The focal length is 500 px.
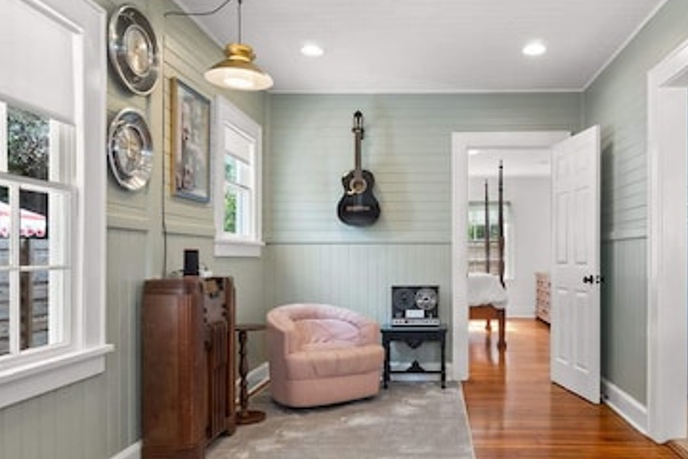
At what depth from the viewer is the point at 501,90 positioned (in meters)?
4.49

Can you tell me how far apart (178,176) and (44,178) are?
92 centimetres

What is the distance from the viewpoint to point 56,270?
2.39m

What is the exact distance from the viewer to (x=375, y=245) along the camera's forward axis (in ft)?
15.5

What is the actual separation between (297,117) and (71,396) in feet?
10.4

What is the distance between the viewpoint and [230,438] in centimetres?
314

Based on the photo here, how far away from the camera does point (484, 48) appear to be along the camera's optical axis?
11.9 feet

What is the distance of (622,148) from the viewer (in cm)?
340

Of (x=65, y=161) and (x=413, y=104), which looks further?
(x=413, y=104)

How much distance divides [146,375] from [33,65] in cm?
150

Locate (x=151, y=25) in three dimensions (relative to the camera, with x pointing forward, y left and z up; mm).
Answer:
(3011, 994, 1091)

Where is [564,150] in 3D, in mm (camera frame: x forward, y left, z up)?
(4054, -1893, 671)

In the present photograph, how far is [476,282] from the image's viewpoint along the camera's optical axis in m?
6.16

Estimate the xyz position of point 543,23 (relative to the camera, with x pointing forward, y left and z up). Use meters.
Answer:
(3.18, -1.32, 1.34)

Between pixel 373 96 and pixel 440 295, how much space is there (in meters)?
1.95

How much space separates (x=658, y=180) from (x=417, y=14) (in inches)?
71.0

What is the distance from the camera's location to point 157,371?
2.74 metres

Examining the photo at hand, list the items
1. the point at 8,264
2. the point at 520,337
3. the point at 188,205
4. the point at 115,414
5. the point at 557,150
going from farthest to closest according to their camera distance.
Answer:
the point at 520,337 > the point at 557,150 > the point at 188,205 > the point at 115,414 > the point at 8,264

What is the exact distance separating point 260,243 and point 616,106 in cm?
312

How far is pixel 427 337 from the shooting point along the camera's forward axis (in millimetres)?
4217

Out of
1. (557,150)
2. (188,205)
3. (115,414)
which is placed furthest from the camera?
(557,150)

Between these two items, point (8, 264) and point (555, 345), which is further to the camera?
point (555, 345)

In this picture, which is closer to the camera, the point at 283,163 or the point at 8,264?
the point at 8,264
